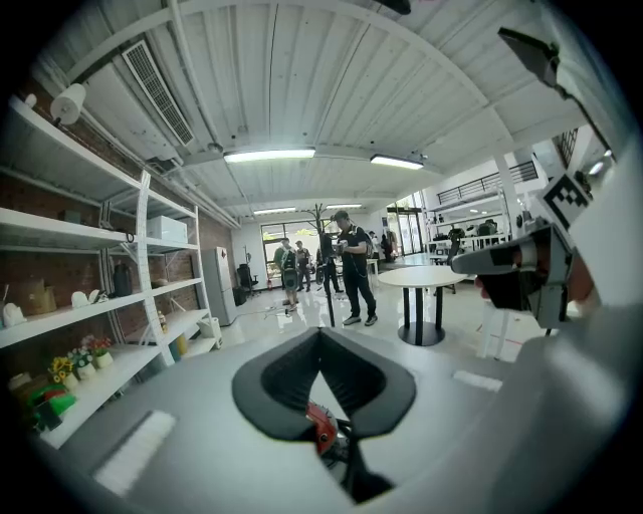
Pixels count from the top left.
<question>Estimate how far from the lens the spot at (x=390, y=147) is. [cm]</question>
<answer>221.0</answer>
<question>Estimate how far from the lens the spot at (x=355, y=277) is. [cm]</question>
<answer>202.5</answer>
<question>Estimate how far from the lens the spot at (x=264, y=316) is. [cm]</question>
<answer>283.5</answer>
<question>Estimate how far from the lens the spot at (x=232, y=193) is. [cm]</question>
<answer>322.1</answer>
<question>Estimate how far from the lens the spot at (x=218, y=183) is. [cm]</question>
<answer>262.6</answer>
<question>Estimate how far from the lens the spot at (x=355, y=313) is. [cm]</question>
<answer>213.0</answer>
